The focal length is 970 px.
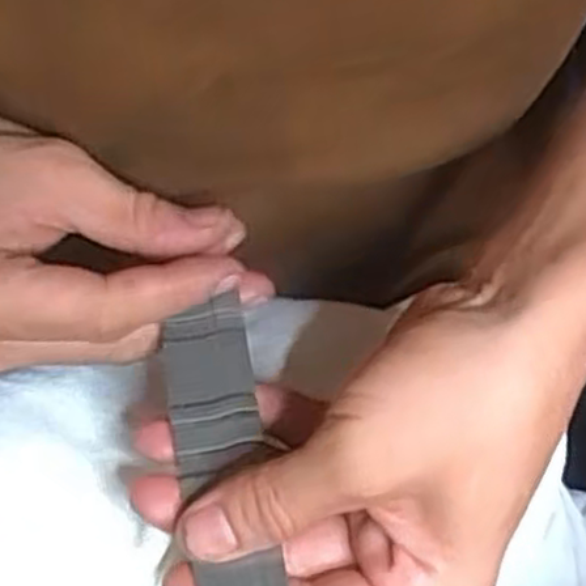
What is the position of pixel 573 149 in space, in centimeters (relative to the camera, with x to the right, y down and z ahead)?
(9.2, -4.7, 30.9)

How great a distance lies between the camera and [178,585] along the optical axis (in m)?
0.294

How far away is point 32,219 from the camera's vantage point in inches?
12.94

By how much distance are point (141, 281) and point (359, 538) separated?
104 mm

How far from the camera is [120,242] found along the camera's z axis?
1.100 feet

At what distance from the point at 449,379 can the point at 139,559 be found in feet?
0.395

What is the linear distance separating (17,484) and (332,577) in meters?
0.102

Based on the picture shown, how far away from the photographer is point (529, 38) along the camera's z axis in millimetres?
329

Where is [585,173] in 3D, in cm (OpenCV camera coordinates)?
(9.3, -3.8, 29.9)

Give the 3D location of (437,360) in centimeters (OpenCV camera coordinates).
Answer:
(4.0, 1.9, 26.6)

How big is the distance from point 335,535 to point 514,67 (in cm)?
17.5

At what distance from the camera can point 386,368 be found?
26.9cm

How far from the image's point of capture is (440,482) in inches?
10.33

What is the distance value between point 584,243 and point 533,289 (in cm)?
2.2

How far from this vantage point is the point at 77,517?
31.4cm

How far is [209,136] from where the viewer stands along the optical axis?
33.9cm

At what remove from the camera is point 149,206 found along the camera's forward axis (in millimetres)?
336

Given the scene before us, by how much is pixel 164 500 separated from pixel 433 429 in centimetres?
9.0
